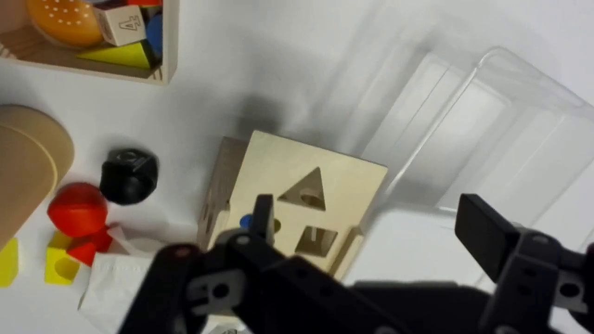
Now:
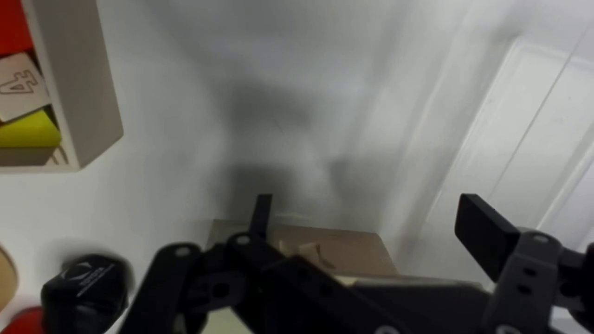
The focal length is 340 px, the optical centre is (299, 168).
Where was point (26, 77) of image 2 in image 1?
[135, 20]
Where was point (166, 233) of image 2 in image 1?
[189, 140]
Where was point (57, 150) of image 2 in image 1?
[158, 70]
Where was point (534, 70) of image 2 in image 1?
[436, 73]
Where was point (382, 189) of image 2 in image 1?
[336, 133]
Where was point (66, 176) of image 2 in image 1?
[129, 89]
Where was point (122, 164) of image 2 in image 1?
[171, 87]
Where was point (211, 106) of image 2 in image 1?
[240, 59]
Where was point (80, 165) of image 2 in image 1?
[168, 82]
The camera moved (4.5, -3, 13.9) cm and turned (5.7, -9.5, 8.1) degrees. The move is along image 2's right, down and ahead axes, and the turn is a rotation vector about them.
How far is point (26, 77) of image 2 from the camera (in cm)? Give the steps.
In image 1: (135, 20)
Lens distortion: small
Corrected for the turn = (135, 20) rotated by (-5.7, 9.5, -8.1) degrees = (189, 85)
Shift in x = 189 - 26 = 163 px
Pixels from centre = 189 - 299 = -110 px
Depth = (focal length · move right - pixels from centre · move ahead) / shift = (340 · 4.5 - (-110) · 13.9) / 163 = (1530 - (-1529)) / 163 = 3059 / 163 = 18.8 cm
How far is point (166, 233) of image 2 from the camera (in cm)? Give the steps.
In image 1: (189, 140)
Lens distortion: small
Corrected for the turn = (189, 140) rotated by (-5.7, 9.5, -8.1) degrees = (248, 186)
Shift in x = 248 - 166 = 82 px
Pixels from centre = 248 - 299 = -51 px
Depth = (focal length · move right - pixels from centre · move ahead) / shift = (340 · 4.5 - (-51) · 13.9) / 82 = (1530 - (-708.9)) / 82 = 2238.9 / 82 = 27.3 cm
